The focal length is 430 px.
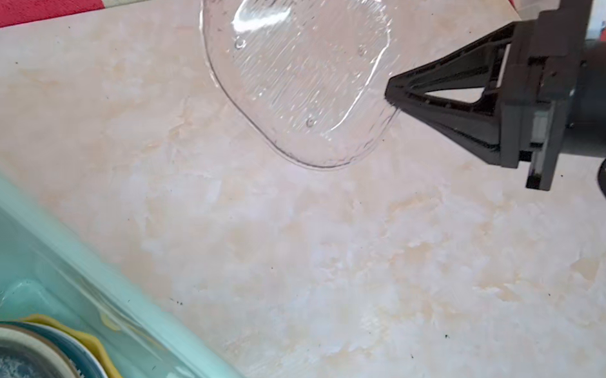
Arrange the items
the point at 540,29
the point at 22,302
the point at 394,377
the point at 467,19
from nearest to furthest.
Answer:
the point at 540,29 < the point at 22,302 < the point at 394,377 < the point at 467,19

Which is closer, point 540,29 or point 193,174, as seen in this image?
point 540,29

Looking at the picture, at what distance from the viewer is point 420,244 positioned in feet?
1.654

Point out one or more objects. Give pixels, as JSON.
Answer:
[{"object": "clear glass plate", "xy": [294, 31]}]

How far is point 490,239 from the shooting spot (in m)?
0.531

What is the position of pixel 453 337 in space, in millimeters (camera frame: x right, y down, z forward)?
(150, 145, 469)

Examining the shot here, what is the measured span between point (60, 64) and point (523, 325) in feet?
1.905

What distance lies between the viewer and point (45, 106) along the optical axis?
1.459 ft

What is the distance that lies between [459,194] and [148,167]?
361 mm

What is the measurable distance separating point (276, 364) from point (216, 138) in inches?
9.38

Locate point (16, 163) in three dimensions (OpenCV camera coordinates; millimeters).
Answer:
(-299, -25, 410)

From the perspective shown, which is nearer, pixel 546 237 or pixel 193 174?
pixel 193 174

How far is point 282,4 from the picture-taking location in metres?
0.277

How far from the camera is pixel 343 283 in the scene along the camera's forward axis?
0.460m

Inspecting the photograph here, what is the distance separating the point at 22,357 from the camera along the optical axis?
301 millimetres

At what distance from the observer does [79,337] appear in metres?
0.343

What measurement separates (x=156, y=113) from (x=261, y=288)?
22.0 cm

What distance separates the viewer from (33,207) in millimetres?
219
